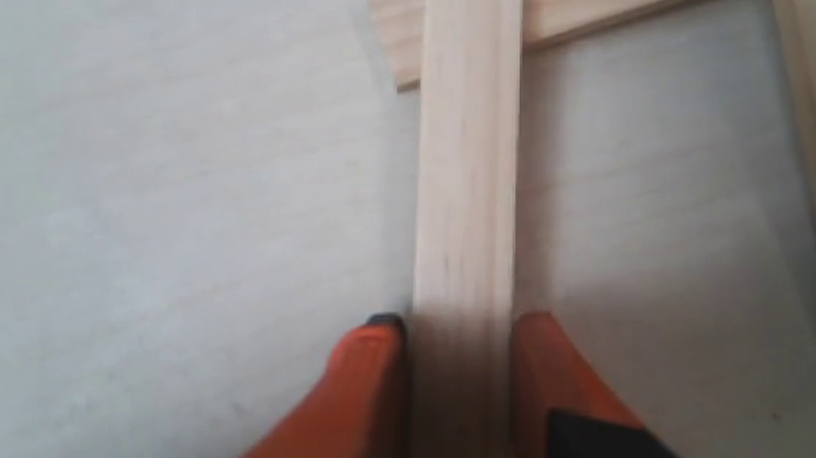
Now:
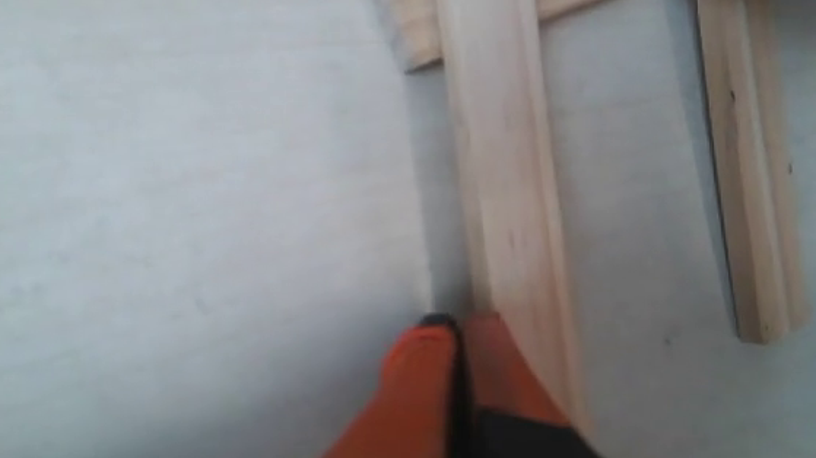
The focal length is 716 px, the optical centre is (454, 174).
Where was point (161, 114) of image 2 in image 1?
[191, 235]
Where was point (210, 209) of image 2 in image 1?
[240, 317]
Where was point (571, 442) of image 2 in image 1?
on the gripper
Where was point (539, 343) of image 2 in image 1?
hidden
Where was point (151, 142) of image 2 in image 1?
[183, 261]
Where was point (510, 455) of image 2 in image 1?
on the gripper
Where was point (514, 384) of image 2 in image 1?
on the gripper
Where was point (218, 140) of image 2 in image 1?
[243, 252]
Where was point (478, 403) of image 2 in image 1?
on the gripper
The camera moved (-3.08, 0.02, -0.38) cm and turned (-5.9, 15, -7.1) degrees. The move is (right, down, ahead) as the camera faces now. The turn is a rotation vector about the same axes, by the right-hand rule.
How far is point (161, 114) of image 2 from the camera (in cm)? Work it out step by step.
In image 1: (191, 235)
Lens distortion: small
With the camera's turn undone = (191, 235) rotated by (5.9, -15, 7.1) degrees = (-51, 114)
Shift in x = -51 - 161 = -212 px
Pixels from centre = -51 - 454 = -505 px
Depth = (focal length * move right - pixels from centre * move ahead) / shift = (716 * (-3.08) - (-505) * (-0.38)) / (-212) = (-2205.28 - 191.9) / (-212) = -2397.18 / (-212) = 11.3 cm
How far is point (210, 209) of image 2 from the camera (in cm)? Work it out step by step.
In image 1: (240, 317)
Lens distortion: small
With the camera's turn undone = (240, 317) rotated by (5.9, -15, 7.1) degrees = (4, 212)
Shift in x = 4 - 210 = -206 px
Pixels from centre = 4 - 454 = -450 px
Depth = (focal length * move right - pixels from centre * move ahead) / shift = (716 * (-3.08) - (-450) * (-0.38)) / (-206) = (-2205.28 - 171) / (-206) = -2376.28 / (-206) = 11.5 cm
